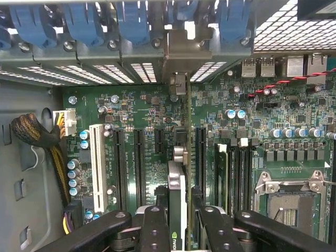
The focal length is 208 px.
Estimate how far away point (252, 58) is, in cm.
18.4
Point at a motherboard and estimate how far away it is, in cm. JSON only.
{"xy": [146, 111], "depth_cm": 20.6}
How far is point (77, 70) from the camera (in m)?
0.121
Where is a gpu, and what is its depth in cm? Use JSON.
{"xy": [178, 184], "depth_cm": 13.2}
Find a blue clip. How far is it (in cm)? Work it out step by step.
Position in the image: (131, 21)
Opposite edges: (118, 25), (146, 21)
Span in the image = √((146 − 118)² + (25 − 21)²) = 28 px
Actual span ≈ 1.1 cm
Distance from the camera = focal length × actual span ÷ span in the image = 208 × 1.1 ÷ 28 = 8.2 cm
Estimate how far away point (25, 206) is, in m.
0.158
